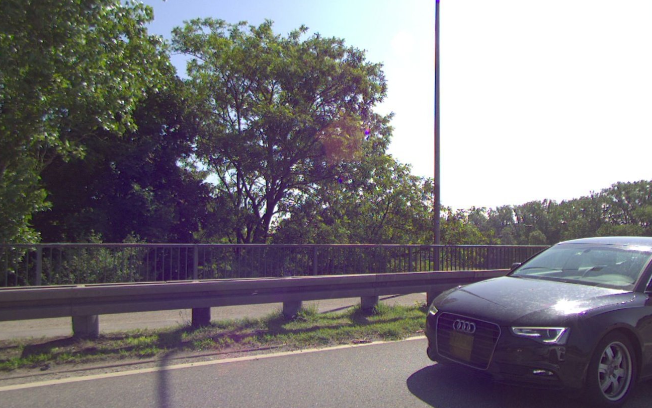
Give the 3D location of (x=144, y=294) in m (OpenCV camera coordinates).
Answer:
(-2.07, 0.99, 5.56)

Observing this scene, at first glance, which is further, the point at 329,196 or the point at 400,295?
the point at 329,196

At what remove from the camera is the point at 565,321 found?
4649mm

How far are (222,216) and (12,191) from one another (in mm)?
5987

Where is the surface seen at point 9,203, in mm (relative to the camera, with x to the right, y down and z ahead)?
(-5157, -8, 7915)

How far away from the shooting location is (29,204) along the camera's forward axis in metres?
7.86

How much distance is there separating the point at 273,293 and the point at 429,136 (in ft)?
23.4

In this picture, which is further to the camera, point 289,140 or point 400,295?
point 289,140

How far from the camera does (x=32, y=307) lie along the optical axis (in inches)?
194

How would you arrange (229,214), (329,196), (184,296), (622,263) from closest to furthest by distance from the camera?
(184,296)
(622,263)
(229,214)
(329,196)

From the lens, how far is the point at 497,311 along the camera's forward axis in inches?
206

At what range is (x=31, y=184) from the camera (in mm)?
8076

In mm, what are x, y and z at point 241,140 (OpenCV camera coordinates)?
(-2456, -1760, 14390)

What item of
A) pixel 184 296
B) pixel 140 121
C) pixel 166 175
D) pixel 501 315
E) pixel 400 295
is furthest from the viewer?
pixel 166 175

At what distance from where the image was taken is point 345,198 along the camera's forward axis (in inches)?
644

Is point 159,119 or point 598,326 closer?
point 598,326

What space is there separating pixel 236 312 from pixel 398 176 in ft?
22.6

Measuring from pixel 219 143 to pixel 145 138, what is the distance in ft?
7.89

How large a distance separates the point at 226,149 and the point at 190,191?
2.04 metres

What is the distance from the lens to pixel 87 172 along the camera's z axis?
11606mm

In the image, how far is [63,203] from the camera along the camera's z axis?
13548 mm

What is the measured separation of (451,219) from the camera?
1279cm

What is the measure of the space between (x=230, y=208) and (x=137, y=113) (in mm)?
3675
